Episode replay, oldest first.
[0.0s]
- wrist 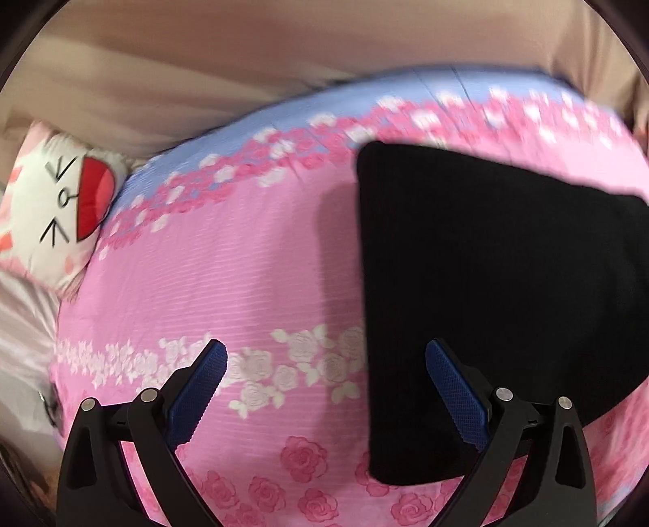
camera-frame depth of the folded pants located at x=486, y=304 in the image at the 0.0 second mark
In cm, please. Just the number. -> 13.7
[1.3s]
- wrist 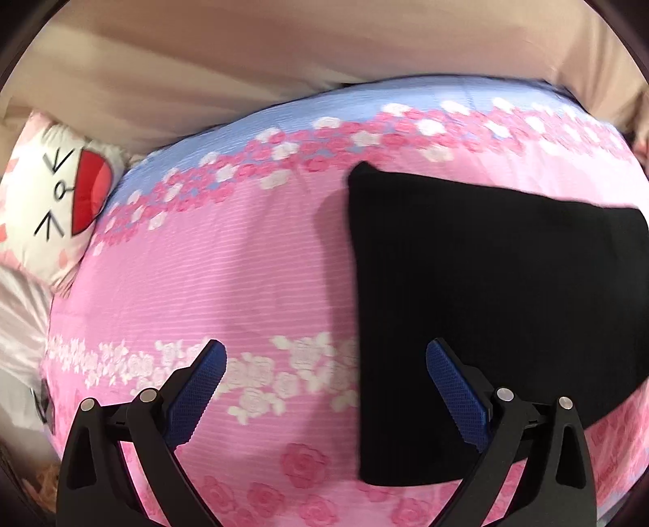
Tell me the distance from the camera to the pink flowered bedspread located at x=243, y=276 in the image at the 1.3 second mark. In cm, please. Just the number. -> 22.8
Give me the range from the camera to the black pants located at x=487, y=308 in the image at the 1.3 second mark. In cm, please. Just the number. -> 14.6
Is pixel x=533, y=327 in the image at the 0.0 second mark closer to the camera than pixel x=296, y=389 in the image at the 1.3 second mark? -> yes
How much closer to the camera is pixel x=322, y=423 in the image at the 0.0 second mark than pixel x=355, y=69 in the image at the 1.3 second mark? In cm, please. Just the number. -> 12.7
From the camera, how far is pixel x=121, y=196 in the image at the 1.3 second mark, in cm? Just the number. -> 39.9
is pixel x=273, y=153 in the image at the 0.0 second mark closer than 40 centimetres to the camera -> yes
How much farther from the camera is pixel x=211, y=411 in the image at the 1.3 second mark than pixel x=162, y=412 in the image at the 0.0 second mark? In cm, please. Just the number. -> 11.7
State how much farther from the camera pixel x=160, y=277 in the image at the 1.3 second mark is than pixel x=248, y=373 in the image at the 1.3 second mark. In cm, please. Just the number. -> 7.0
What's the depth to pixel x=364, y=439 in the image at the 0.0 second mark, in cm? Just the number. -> 14.6
